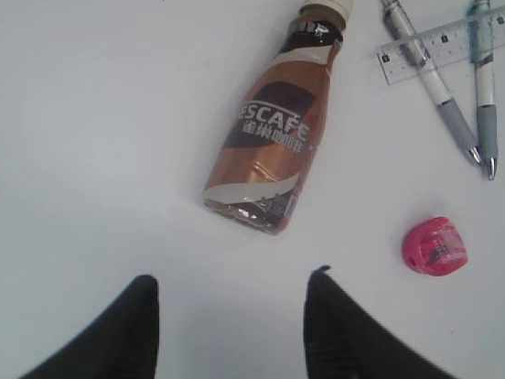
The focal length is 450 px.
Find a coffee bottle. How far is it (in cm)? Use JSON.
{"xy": [278, 148], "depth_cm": 26.4}
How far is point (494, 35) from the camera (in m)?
0.35
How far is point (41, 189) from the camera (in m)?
0.30
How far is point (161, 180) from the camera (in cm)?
31.0
